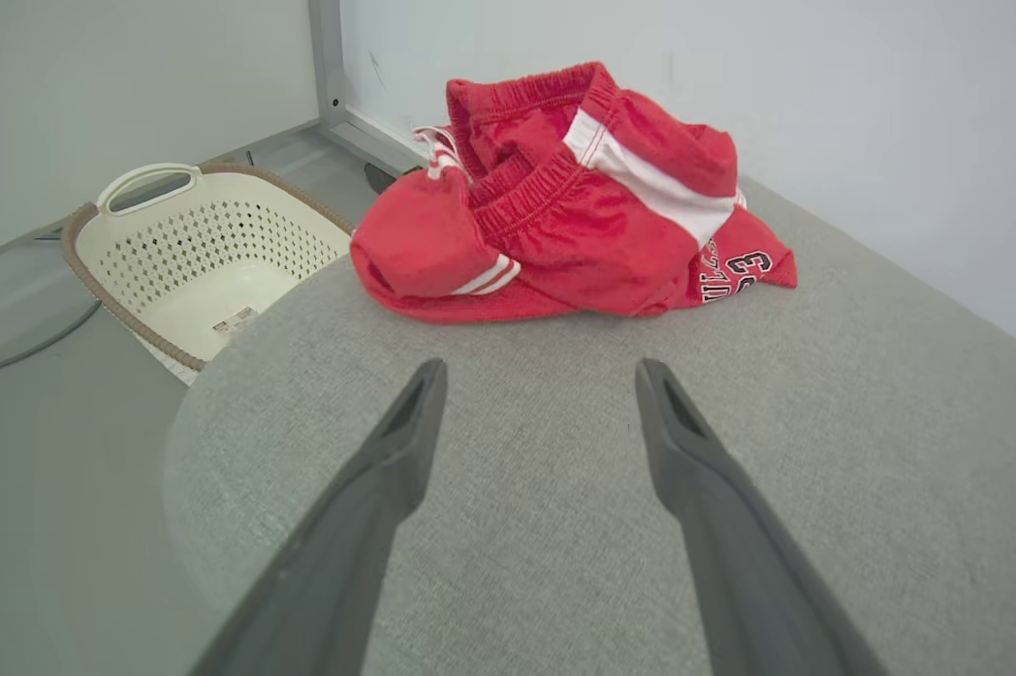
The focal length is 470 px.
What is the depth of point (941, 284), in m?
0.519
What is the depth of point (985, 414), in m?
0.286
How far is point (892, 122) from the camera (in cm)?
45.9
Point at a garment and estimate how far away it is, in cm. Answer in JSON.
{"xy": [576, 214], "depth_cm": 22.1}
